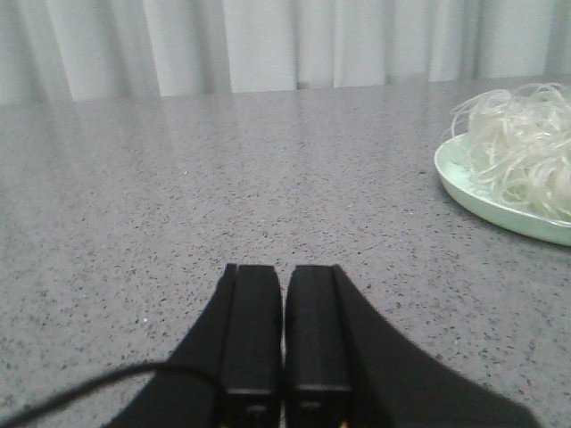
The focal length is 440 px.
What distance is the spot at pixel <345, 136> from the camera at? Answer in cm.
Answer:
around 47.2 centimeters
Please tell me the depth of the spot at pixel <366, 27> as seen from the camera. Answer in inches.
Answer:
around 25.4 inches
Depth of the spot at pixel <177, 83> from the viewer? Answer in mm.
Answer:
around 703 millimeters
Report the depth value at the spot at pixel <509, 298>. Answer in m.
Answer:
around 0.228 meters
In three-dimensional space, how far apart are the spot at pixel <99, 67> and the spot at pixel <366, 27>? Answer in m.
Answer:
around 0.426 meters
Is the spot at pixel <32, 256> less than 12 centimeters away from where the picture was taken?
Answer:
no
